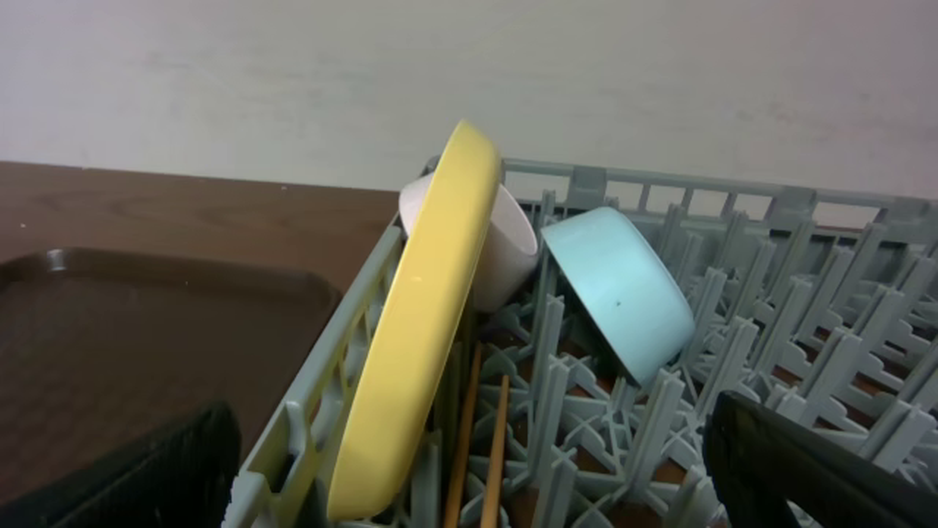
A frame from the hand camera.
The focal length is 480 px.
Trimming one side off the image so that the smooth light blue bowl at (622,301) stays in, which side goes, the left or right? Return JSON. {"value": "left"}
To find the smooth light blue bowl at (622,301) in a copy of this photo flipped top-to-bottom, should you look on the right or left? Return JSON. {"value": "right"}
